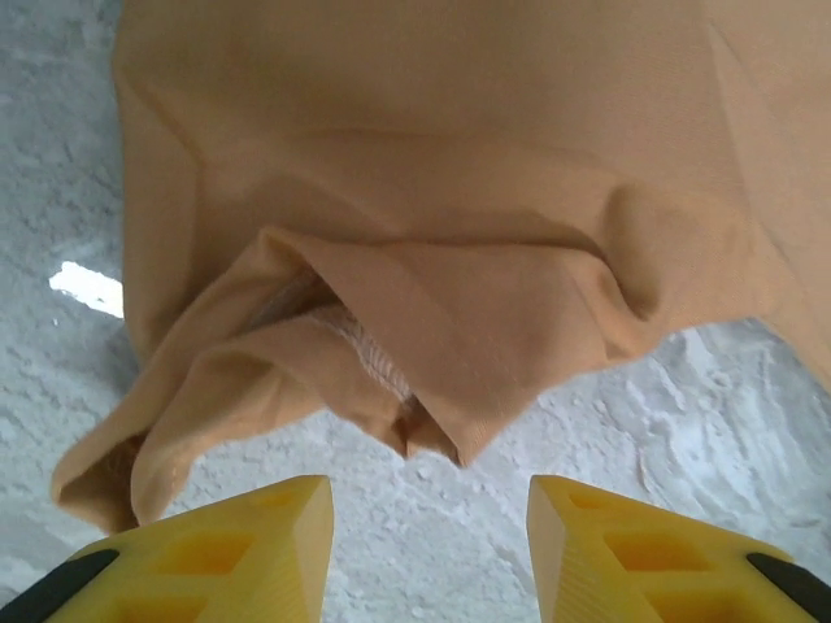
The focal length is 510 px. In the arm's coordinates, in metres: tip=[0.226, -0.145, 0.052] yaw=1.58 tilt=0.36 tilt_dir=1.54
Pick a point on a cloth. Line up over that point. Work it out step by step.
Cloth: pixel (410, 213)
Where the gripper would land: (383, 411)
Gap right in the picture ≈ 0.010 m
Gap up in the picture ≈ 0.043 m
Picture right, in the arm's axes = (cos(yaw), sin(yaw)) = (cos(1.58), sin(1.58)) = (-0.009, 1.000)
Picture up, in the arm's axes = (-sin(yaw), cos(yaw)) = (-1.000, -0.009)
Move = gap right · picture right + gap up · picture up = 0.010 · (-0.009, 1.000) + 0.043 · (-1.000, -0.009) = (-0.043, 0.010) m
Target = tip + move = (0.226, -0.145) + (-0.043, 0.010) = (0.183, -0.135) m
Length of the move = √((-0.043)² + 0.010²) = 0.044 m
Lined up already (within 0.02 m)? 0.044 ≥ 0.02, so no
